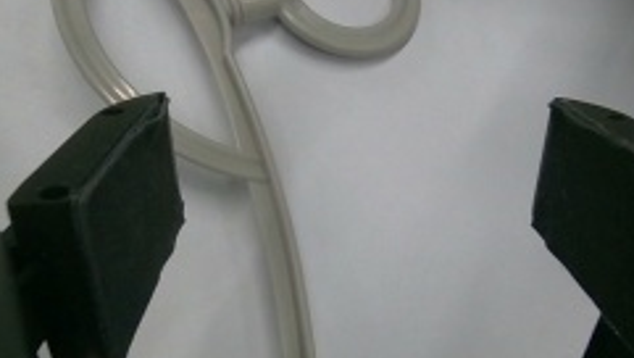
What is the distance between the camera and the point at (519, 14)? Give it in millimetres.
The camera is 241 millimetres from the point at (519, 14).
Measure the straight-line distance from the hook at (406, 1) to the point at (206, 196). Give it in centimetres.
Roughly 11.3 centimetres.
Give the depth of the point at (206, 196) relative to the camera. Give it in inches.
It's about 7.2 inches away.
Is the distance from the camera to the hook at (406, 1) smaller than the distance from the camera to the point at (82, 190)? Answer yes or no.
no
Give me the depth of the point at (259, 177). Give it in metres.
Estimated at 0.182 metres.
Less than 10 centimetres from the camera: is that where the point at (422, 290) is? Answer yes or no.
no
